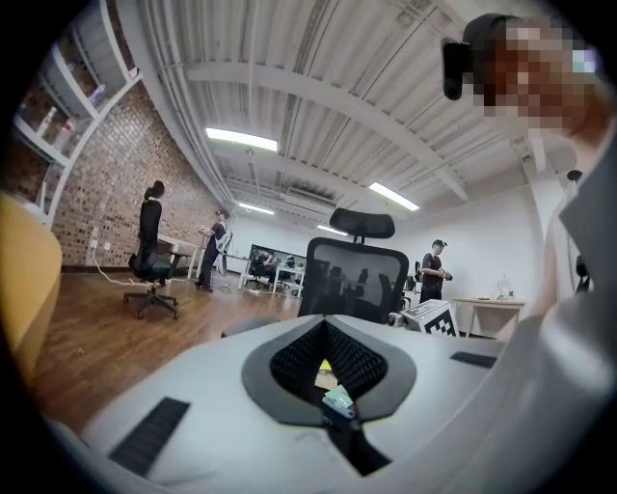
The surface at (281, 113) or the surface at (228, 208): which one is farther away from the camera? The more distant is the surface at (228, 208).
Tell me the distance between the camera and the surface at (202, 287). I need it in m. The surface at (202, 287) sits about 2.17m away.
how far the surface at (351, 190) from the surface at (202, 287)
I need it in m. Around 3.69m.
